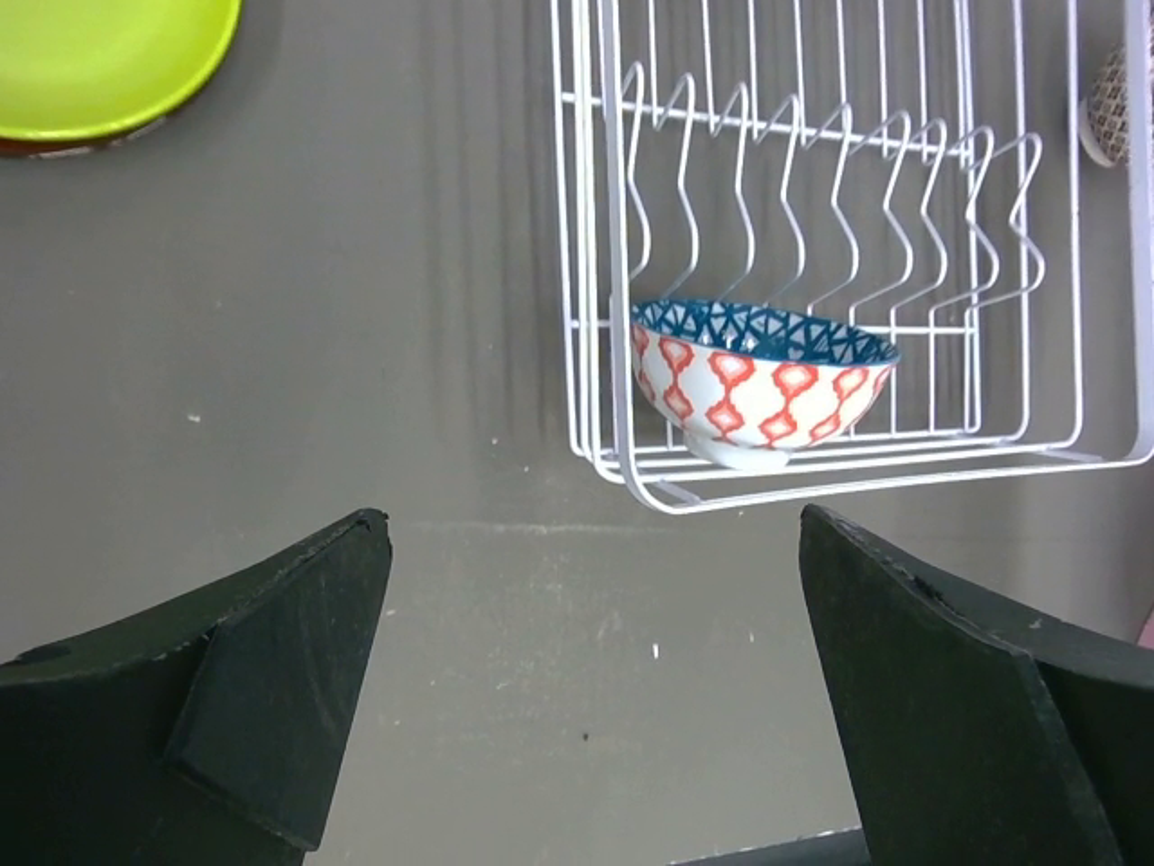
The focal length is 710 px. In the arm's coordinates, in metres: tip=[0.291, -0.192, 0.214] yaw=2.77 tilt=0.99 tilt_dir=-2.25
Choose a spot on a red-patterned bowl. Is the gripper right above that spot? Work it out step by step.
Red-patterned bowl: at (760, 383)
Where the gripper would land: (419, 494)
Gap right in the image ≈ 0.098 m
Gap up in the image ≈ 0.043 m
Image right, in the arm's axes = (cos(yaw), sin(yaw)) = (cos(2.77), sin(2.77)) = (-0.932, 0.363)
Image up, in the arm's axes = (-sin(yaw), cos(yaw)) = (-0.363, -0.932)
Move = gap right · image right + gap up · image up = 0.098 · (-0.932, 0.363) + 0.043 · (-0.363, -0.932) = (-0.107, -0.005) m
New position = tip + move = (0.291, -0.192) + (-0.107, -0.005) = (0.184, -0.197) m
Length of the move = √((-0.107)² + (-0.005)²) = 0.107 m
Lined up (within 0.02 m)? 0.107 ≥ 0.02, so no
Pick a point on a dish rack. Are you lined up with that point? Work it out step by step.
Dish rack: at (859, 163)
Where the gripper would land: (419, 494)
Gap right in the image ≈ 0.256 m
Gap up in the image ≈ 0.195 m
Image right, in the arm's axes = (cos(yaw), sin(yaw)) = (cos(2.77), sin(2.77)) = (-0.932, 0.363)
Image up, in the arm's axes = (-sin(yaw), cos(yaw)) = (-0.363, -0.932)
Move = gap right · image right + gap up · image up = 0.256 · (-0.932, 0.363) + 0.195 · (-0.363, -0.932) = (-0.309, -0.089) m
New position = tip + move = (0.291, -0.192) + (-0.309, -0.089) = (-0.018, -0.281) m
Length of the move = √((-0.309)² + (-0.089)²) = 0.322 m
Lined up (within 0.02 m)? 0.322 ≥ 0.02, so no
